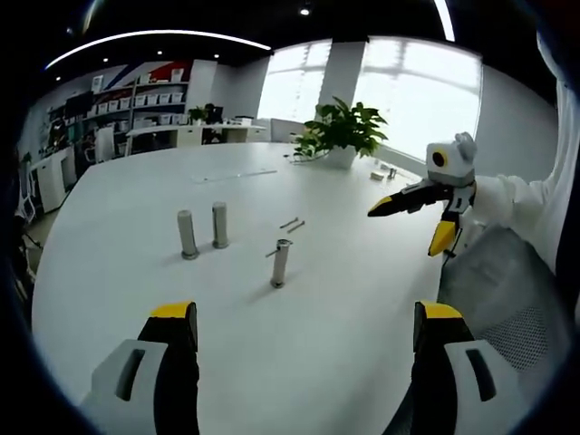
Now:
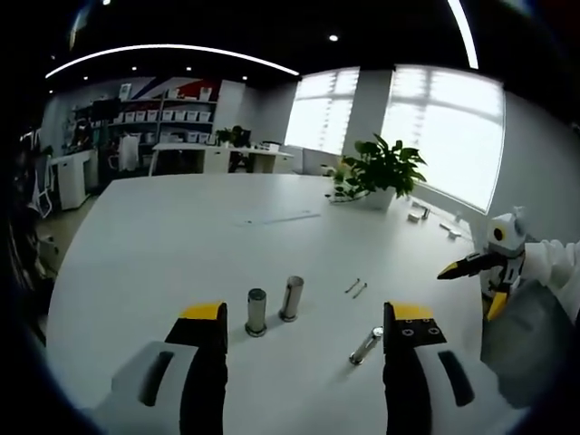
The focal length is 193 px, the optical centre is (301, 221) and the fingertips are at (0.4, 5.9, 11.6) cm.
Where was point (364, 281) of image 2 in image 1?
[302, 219]
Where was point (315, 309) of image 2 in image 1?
[248, 240]
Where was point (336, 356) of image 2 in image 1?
[254, 278]
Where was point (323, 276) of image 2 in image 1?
[262, 216]
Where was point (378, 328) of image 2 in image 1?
[284, 240]
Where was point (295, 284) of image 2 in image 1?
[219, 207]
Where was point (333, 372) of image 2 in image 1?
[249, 291]
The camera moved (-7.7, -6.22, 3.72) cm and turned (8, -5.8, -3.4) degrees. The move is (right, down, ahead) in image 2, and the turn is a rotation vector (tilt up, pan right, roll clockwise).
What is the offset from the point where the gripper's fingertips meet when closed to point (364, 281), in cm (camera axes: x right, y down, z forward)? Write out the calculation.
Same point in image 1: (302, 219)
Lens distortion: too large to triangulate
Depth by eye ≈ 34.1 cm
Right of the camera ≈ 12.0 cm
Down from the camera ≈ 11.5 cm
Offset = (right, down, depth) − fingertips = (12.0, 11.5, 34.1) − (0.4, 5.9, 11.6) = (11.6, 5.6, 22.5) cm
If I closed now, would that point be between the fingertips? no
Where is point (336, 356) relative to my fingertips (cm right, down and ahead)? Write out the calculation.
Same point in image 1: (254, 278)
Lens distortion: too large to triangulate
Depth by eye ≈ 18.6 cm
Right of the camera ≈ 4.2 cm
Down from the camera ≈ 16.2 cm
Offset = (right, down, depth) − fingertips = (4.2, 16.2, 18.6) − (0.4, 5.9, 11.6) = (3.8, 10.3, 7.0) cm
If I closed now, would that point be between the fingertips? no
